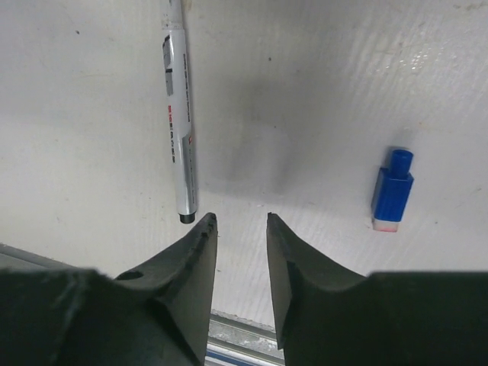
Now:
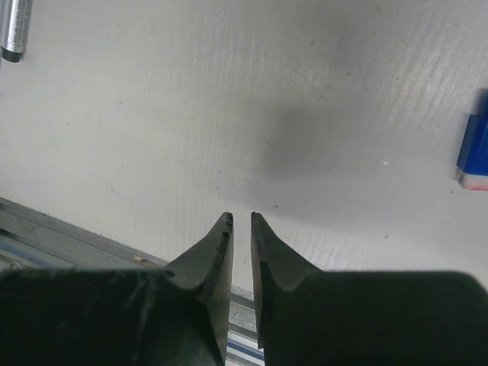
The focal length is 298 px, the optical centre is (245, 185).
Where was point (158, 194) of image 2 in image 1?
[106, 224]
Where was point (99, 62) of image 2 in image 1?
[28, 100]
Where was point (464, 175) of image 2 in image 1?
[374, 220]
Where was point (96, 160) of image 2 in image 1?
[38, 192]
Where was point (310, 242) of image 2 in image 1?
[251, 266]
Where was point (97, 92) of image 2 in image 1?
[31, 129]
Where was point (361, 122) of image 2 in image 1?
[289, 168]
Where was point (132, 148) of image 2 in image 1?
[74, 182]
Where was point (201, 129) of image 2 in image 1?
[141, 168]
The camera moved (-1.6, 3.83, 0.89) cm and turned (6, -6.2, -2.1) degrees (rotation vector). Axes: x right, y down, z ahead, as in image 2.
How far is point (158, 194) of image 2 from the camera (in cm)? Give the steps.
Same point in image 1: (106, 224)
Lens distortion: small
With the camera's turn undone = (106, 224) rotated by (-6, 6.2, 2.1) degrees = (140, 249)
Parallax in y = 249 - 194 = 55 px
Pixels from centre = 249 - 185 = 64 px
Depth = (focal length * move down - pixels from centre * move ahead) / parallax = (298 * 3.83 - 64 * 0.89) / 55 = (1141.34 - 56.96) / 55 = 1084.38 / 55 = 19.7 cm
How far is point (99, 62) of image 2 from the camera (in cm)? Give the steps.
Same point in image 1: (28, 100)
Lens distortion: small
With the camera's turn undone = (28, 100) rotated by (-6, 6.2, 2.1) degrees = (81, 131)
Parallax in y = 131 - 62 = 69 px
Pixels from centre = 131 - 185 = -54 px
Depth = (focal length * move down - pixels from centre * move ahead) / parallax = (298 * 3.83 - (-54) * 0.89) / 69 = (1141.34 - (-48.06)) / 69 = 1189.4 / 69 = 17.2 cm
